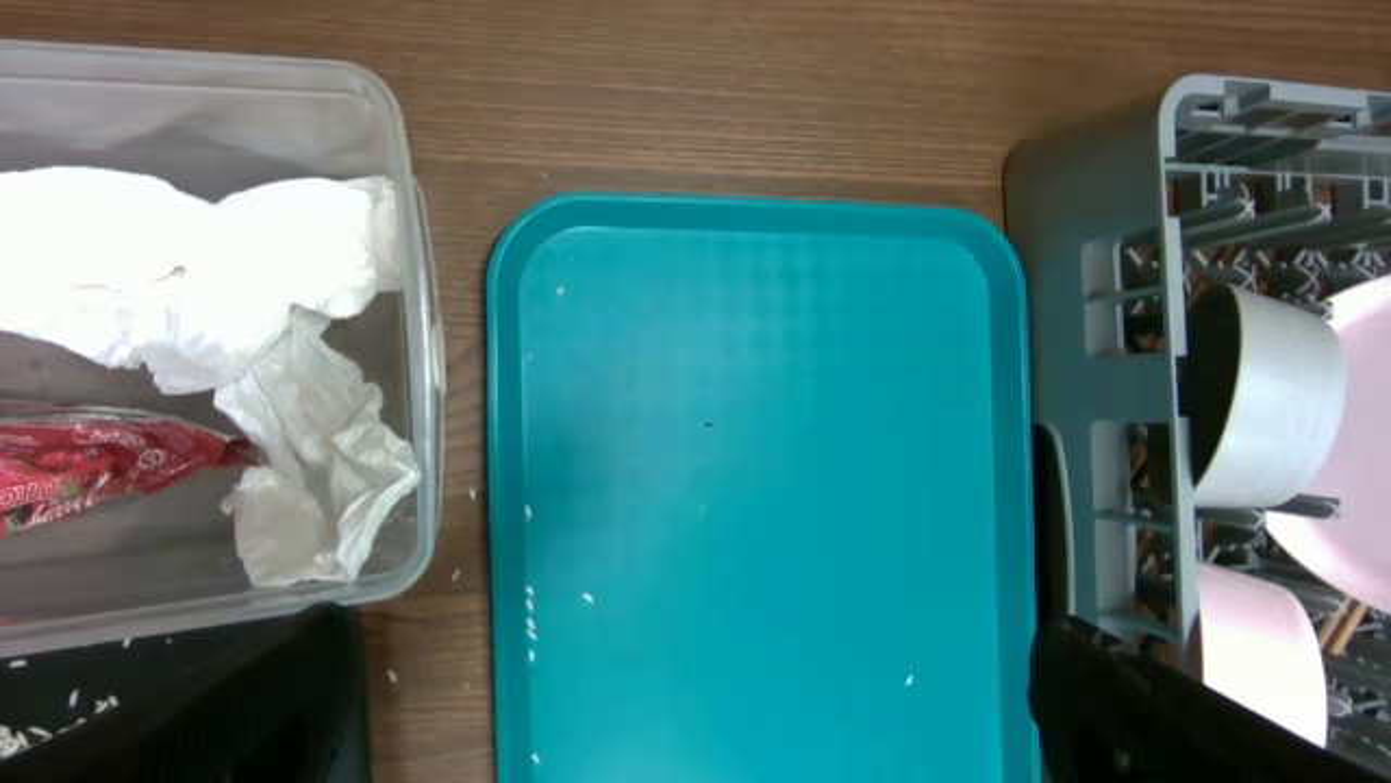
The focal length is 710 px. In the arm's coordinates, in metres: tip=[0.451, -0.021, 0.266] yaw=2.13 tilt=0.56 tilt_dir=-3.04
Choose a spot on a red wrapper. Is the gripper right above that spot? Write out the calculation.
Red wrapper: at (83, 455)
Going straight down, the gripper lands at: (551, 480)
Offset right in the image: about -0.166 m
Offset up in the image: about 0.017 m
Image right, in the arm's axes = (cos(yaw), sin(yaw)) = (cos(2.13), sin(2.13)) = (-0.531, 0.848)
Image up, in the arm's axes = (-sin(yaw), cos(yaw)) = (-0.848, -0.531)
Move = offset right * image right + offset up * image up = -0.166 * (-0.531, 0.848) + 0.017 * (-0.848, -0.531) = (0.074, -0.150) m
New position = tip + move = (0.451, -0.021) + (0.074, -0.150) = (0.525, -0.171) m
Length of the move = sqrt(0.074^2 + (-0.150)^2) = 0.167 m
Lined up (within 0.02 m)? 0.167 >= 0.02, so no
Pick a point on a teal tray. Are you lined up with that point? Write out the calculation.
Teal tray: at (761, 529)
Going straight down, the gripper lands at: (551, 480)
Offset right in the image: about 0.112 m
Offset up in the image: about -0.028 m
Image right, in the arm's axes = (cos(yaw), sin(yaw)) = (cos(2.13), sin(2.13)) = (-0.531, 0.848)
Image up, in the arm's axes = (-sin(yaw), cos(yaw)) = (-0.848, -0.531)
Move = offset right * image right + offset up * image up = 0.112 * (-0.531, 0.848) + (-0.028) * (-0.848, -0.531) = (-0.036, 0.110) m
New position = tip + move = (0.451, -0.021) + (-0.036, 0.110) = (0.415, 0.089) m
Length of the move = sqrt((-0.036)^2 + 0.110^2) = 0.116 m
Lined up (within 0.02 m)? 0.116 >= 0.02, so no
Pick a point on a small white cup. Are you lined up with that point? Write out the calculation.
Small white cup: at (1263, 392)
Going straight down, the gripper lands at: (551, 480)
Offset right in the image: about 0.306 m
Offset up in the image: about 0.047 m
Image right, in the arm's axes = (cos(yaw), sin(yaw)) = (cos(2.13), sin(2.13)) = (-0.531, 0.848)
Image up, in the arm's axes = (-sin(yaw), cos(yaw)) = (-0.848, -0.531)
Move = offset right * image right + offset up * image up = 0.306 * (-0.531, 0.848) + 0.047 * (-0.848, -0.531) = (-0.202, 0.235) m
New position = tip + move = (0.451, -0.021) + (-0.202, 0.235) = (0.249, 0.214) m
Length of the move = sqrt((-0.202)^2 + 0.235^2) = 0.310 m
Lined up (within 0.02 m)? 0.310 >= 0.02, so no
